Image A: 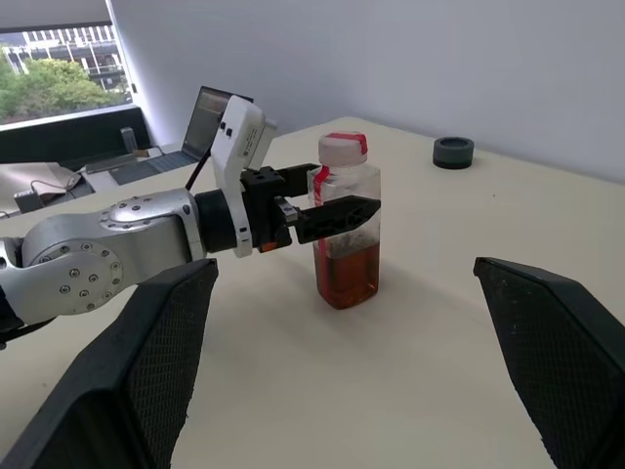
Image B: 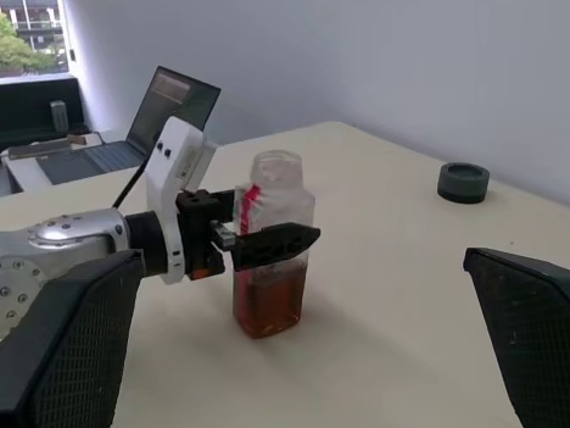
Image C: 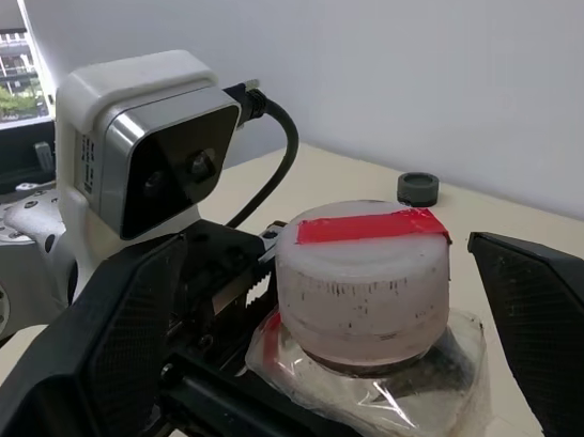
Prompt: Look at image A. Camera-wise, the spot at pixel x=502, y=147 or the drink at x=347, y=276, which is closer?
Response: The drink at x=347, y=276.

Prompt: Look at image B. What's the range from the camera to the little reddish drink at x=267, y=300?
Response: 0.385 metres.

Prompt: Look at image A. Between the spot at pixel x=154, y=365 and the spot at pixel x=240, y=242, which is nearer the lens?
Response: The spot at pixel x=154, y=365.

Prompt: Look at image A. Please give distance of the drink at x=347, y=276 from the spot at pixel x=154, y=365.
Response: 0.292 metres.

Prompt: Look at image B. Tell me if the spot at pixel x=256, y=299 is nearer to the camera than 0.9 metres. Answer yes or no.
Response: Yes.

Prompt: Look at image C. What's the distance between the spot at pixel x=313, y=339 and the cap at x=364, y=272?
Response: 0.021 metres.

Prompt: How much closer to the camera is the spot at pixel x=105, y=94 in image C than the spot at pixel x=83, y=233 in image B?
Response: 0.201 metres.

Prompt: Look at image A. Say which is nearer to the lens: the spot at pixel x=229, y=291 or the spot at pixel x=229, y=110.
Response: The spot at pixel x=229, y=110.

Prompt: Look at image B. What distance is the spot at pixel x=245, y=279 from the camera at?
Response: 0.375 metres.

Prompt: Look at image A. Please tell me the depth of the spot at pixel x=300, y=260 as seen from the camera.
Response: 0.434 metres.

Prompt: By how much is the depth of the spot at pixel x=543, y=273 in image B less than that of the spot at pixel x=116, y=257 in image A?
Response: 0.164 metres.

